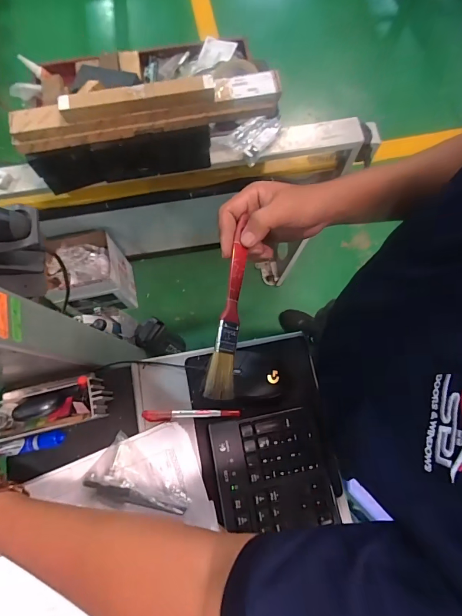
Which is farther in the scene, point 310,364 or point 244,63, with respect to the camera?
point 244,63

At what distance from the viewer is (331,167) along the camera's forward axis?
116.6cm

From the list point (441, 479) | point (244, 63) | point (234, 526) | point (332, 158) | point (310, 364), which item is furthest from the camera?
point (332, 158)

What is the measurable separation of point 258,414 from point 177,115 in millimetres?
691

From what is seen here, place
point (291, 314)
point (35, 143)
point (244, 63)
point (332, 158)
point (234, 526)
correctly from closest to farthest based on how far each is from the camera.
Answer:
point (234, 526), point (35, 143), point (244, 63), point (332, 158), point (291, 314)

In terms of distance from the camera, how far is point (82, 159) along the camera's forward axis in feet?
2.85

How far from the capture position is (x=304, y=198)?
1.291ft

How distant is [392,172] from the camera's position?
434mm

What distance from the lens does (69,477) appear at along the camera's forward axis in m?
0.47

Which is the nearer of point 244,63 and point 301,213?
point 301,213

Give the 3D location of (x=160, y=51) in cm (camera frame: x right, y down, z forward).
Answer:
(-21.9, -79.9, 112.2)

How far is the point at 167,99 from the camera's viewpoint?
779 millimetres

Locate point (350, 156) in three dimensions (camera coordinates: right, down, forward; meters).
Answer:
(0.355, -0.447, 1.066)

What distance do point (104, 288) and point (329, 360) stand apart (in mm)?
1074

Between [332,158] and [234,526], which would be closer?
[234,526]

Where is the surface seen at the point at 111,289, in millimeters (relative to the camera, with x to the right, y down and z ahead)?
(-462, -71, 1387)

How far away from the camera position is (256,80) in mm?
820

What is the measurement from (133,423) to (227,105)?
719 mm

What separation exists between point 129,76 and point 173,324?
95.5 cm

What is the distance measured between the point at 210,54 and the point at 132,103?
47.0cm

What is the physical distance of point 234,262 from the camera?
0.39m

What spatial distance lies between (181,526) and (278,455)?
184 mm

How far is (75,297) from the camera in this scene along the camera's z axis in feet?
4.53
